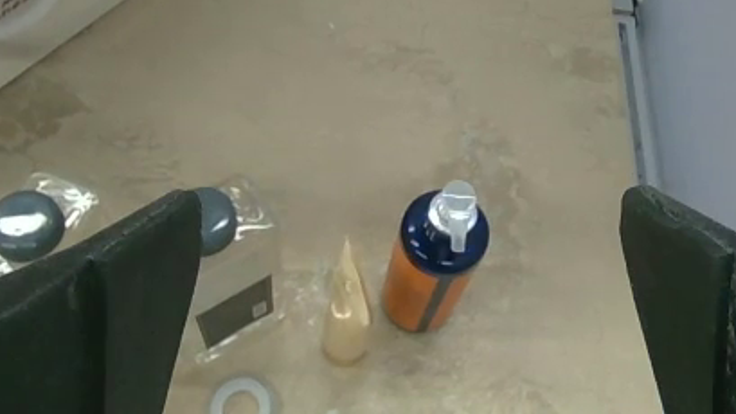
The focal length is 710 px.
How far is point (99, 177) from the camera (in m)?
0.56
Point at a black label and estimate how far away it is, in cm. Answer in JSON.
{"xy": [249, 305], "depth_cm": 44.9}
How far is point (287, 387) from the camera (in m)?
0.50
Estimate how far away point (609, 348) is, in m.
0.55
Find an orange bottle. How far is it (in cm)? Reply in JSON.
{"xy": [445, 233], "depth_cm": 40.6}
